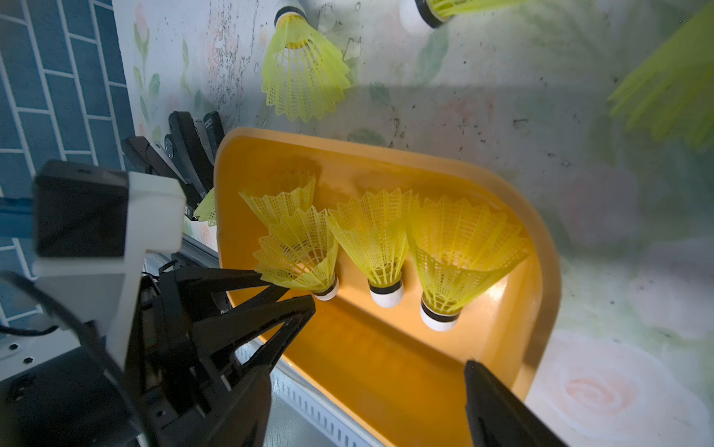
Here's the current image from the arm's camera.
The distance from the camera to pixel (453, 287) is 14 cm.
The distance from the camera to the storage box seen at (540, 271) is 9 cm.
The distance from the camera to pixel (328, 367) is 20 cm.
The distance from the camera to pixel (370, 141) is 20 cm.
The distance from the camera to pixel (237, 274) is 17 cm.
The distance from the camera to pixel (626, 69) is 12 cm.
Comparing pixel (112, 173) with pixel (431, 306), the object at greater depth is pixel (431, 306).
The distance from the storage box seen at (540, 271) to pixel (112, 173) is 17 cm.
